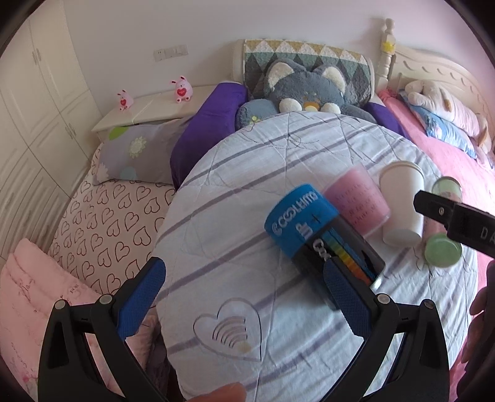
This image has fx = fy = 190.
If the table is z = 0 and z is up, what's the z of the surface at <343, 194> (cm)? approx. 4.5 cm
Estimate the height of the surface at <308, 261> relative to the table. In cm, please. approx. 4.1 cm
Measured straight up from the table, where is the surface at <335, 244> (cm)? approx. 5.8 cm
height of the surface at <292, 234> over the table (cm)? approx. 4.6 cm
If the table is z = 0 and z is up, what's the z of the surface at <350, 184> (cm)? approx. 5.3 cm
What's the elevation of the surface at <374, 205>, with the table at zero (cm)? approx. 4.9 cm
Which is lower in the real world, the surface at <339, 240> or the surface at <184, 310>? the surface at <184, 310>
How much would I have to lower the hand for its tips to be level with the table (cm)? approx. 6.2 cm
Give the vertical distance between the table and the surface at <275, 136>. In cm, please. approx. 0.0 cm
